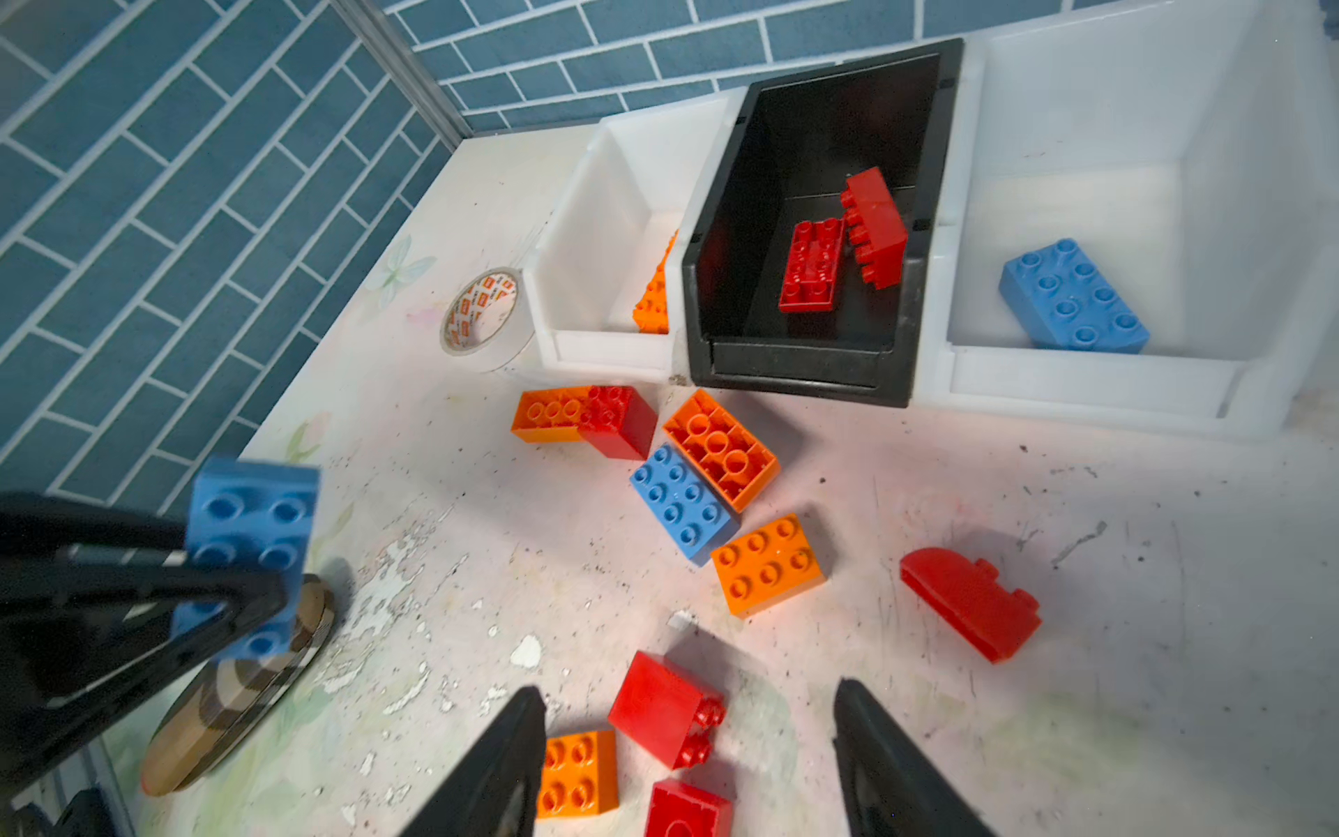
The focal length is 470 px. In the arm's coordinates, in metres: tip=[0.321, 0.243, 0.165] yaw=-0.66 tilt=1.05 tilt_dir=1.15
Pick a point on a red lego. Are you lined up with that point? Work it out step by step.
Red lego: pixel (987, 614)
Where the gripper would land if lowered vertically: (804, 722)
Offset right in the image ≈ 0.080 m
Offset up in the image ≈ 0.033 m
Image right, in the arm's axes = (cos(yaw), sin(yaw)) = (cos(-0.66), sin(-0.66)) = (0.790, -0.613)
Image up, in the arm's axes = (-sin(yaw), cos(yaw)) = (0.613, 0.790)
Move = offset right × image right + offset up × image up = 0.080 × (0.790, -0.613) + 0.033 × (0.613, 0.790) = (0.083, -0.023) m
New position = tip + move = (0.321, 0.243) + (0.083, -0.023) = (0.404, 0.220) m
Distance to move = √(0.083² + (-0.023)²) = 0.086 m
Lined up (within 0.02 m)? 0.086 ≥ 0.02, so no
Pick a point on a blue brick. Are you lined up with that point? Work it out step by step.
Blue brick: pixel (1071, 312)
Where the gripper would land if lowered vertically: (804, 722)
Offset right in the image ≈ 0.151 m
Offset up in the image ≈ 0.158 m
Image right, in the arm's axes = (cos(yaw), sin(yaw)) = (cos(-0.66), sin(-0.66)) = (0.790, -0.613)
Image up, in the arm's axes = (-sin(yaw), cos(yaw)) = (0.613, 0.790)
Move = offset right × image right + offset up × image up = 0.151 × (0.790, -0.613) + 0.158 × (0.613, 0.790) = (0.216, 0.032) m
New position = tip + move = (0.321, 0.243) + (0.216, 0.032) = (0.537, 0.275) m
Distance to move = √(0.216² + 0.032²) = 0.218 m
Lined up (within 0.02 m)? 0.218 ≥ 0.02, so no
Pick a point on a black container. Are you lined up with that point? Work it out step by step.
Black container: pixel (830, 123)
Where the gripper would land if lowered vertically: (804, 722)
Offset right in the image ≈ 0.067 m
Offset up in the image ≈ 0.307 m
Image right, in the arm's axes = (cos(yaw), sin(yaw)) = (cos(-0.66), sin(-0.66)) = (0.790, -0.613)
Image up, in the arm's axes = (-sin(yaw), cos(yaw)) = (0.613, 0.790)
Move = offset right × image right + offset up × image up = 0.067 × (0.790, -0.613) + 0.307 × (0.613, 0.790) = (0.241, 0.201) m
New position = tip + move = (0.321, 0.243) + (0.241, 0.201) = (0.562, 0.444) m
Distance to move = √(0.241² + 0.201²) = 0.314 m
Lined up (within 0.02 m)? 0.314 ≥ 0.02, so no
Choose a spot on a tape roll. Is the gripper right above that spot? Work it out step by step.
Tape roll: pixel (485, 326)
Where the gripper would land if lowered vertically: (804, 722)
Offset right in the image ≈ -0.249 m
Offset up in the image ≈ 0.296 m
Image right, in the arm's axes = (cos(yaw), sin(yaw)) = (cos(-0.66), sin(-0.66)) = (0.790, -0.613)
Image up, in the arm's axes = (-sin(yaw), cos(yaw)) = (0.613, 0.790)
Move = offset right × image right + offset up × image up = -0.249 × (0.790, -0.613) + 0.296 × (0.613, 0.790) = (-0.015, 0.386) m
New position = tip + move = (0.321, 0.243) + (-0.015, 0.386) = (0.306, 0.629) m
Distance to move = √((-0.015)² + 0.386²) = 0.386 m
Lined up (within 0.02 m)? 0.386 ≥ 0.02, so no
